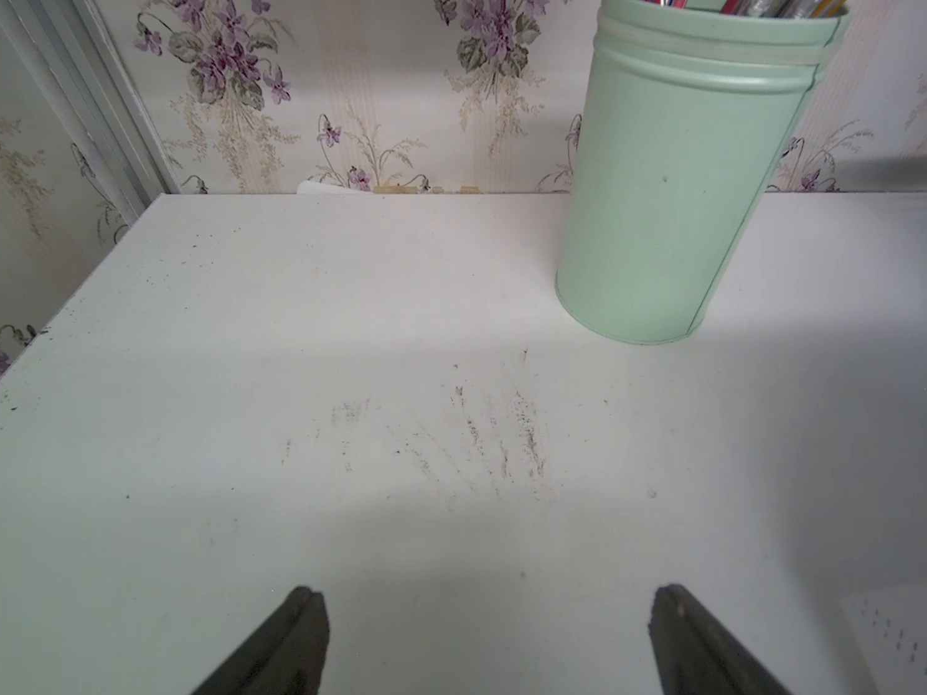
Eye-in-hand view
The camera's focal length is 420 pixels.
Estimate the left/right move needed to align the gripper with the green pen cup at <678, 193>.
Right by 89 millimetres.

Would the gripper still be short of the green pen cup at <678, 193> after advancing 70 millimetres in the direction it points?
Yes.

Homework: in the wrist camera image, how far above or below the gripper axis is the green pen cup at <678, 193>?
Up by 67 millimetres.

